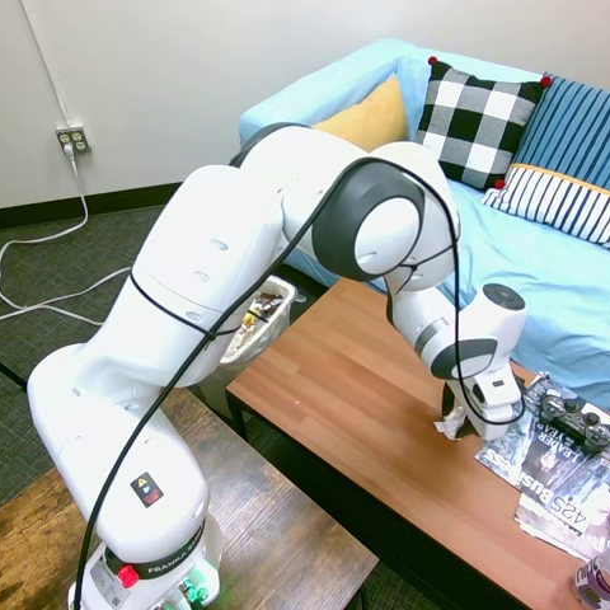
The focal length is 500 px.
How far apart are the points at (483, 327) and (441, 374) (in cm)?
9.3
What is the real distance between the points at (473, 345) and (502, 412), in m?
0.165
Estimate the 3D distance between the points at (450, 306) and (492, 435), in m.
0.238
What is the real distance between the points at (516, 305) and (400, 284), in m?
0.241
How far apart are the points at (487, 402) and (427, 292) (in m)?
0.199
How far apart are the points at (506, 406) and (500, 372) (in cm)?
5.4
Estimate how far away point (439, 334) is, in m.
0.742
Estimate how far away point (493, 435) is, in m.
0.838
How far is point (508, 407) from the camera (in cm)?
81.8
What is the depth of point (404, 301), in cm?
79.4
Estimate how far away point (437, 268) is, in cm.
56.5
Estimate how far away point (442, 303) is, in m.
0.784
